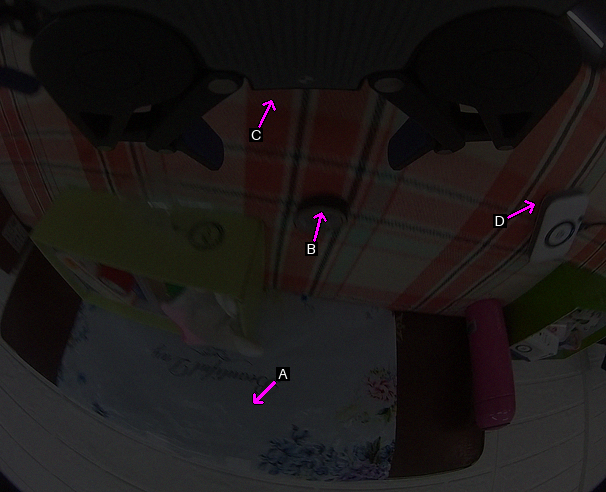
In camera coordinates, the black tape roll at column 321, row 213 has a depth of 0.231 meters.
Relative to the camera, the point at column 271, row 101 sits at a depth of 0.180 meters.
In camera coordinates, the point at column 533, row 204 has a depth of 0.203 meters.
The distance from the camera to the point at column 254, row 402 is 0.301 meters.
